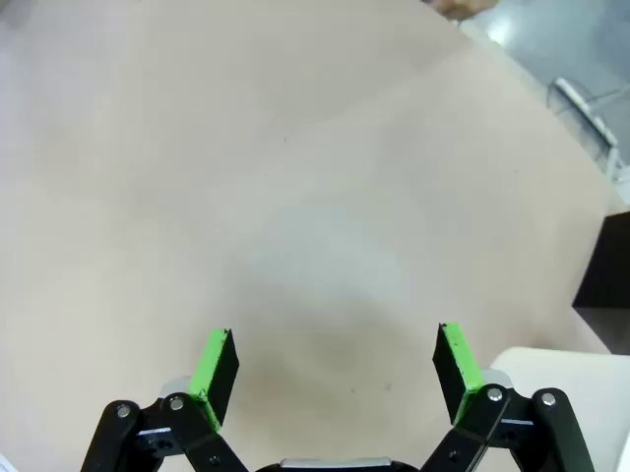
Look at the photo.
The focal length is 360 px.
Query: Guess how far point x=101, y=90 is from the lens. Reply in plain English.
Result: From where the picture was taken, point x=101, y=90 is about 9.5in away.
Query: Please estimate how far point x=615, y=193 lies from point x=101, y=90. Reply in plain English.
Result: The 3D distance between point x=615, y=193 and point x=101, y=90 comes to 20.3in.
Query: What's the depth to point x=551, y=28? Reply in plain English.
Result: The distance from the camera to point x=551, y=28 is 52.9in.
Query: Please tell me the depth of point x=615, y=193 as seen from the camera. Reply in plain English.
Result: In camera coordinates, point x=615, y=193 has a depth of 11.5in.
Query: How much larger is the depth of point x=613, y=134 than that of point x=413, y=361? Reply in plain English.
Result: The range offset of point x=613, y=134 beyond point x=413, y=361 is 42.3in.
